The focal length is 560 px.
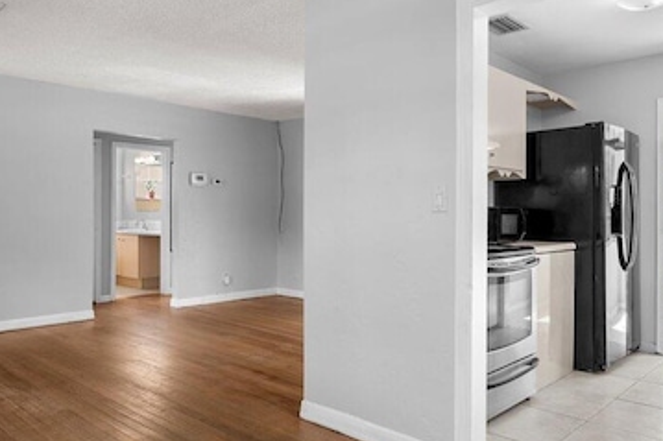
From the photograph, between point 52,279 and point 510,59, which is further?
point 52,279

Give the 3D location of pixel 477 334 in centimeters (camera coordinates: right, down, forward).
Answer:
(65, 51, 247)

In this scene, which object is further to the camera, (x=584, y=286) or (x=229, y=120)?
(x=229, y=120)

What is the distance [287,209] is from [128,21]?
175 inches

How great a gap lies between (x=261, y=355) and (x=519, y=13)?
128 inches

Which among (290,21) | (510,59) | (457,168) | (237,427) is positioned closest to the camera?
(457,168)

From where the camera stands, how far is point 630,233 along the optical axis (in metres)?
4.56

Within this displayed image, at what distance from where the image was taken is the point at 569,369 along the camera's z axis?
4150 mm

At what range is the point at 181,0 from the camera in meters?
3.63

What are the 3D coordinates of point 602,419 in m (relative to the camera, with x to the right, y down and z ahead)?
(1.55, 1.14, 3.17)

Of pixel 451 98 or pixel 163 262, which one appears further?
pixel 163 262

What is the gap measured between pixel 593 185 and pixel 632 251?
868 millimetres

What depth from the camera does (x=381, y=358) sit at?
9.12ft

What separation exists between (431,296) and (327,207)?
816 millimetres

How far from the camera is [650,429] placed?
302cm

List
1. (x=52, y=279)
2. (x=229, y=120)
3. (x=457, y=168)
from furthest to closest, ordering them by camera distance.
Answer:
(x=229, y=120) → (x=52, y=279) → (x=457, y=168)

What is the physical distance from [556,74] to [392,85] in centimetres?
309

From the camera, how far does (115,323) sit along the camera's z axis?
6.02 m

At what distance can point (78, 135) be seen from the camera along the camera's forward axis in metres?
6.07

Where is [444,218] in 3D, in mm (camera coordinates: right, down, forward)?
(514, -8, 2532)

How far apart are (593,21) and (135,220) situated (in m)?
8.41

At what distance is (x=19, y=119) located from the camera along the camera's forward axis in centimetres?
563

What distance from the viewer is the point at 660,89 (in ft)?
15.2
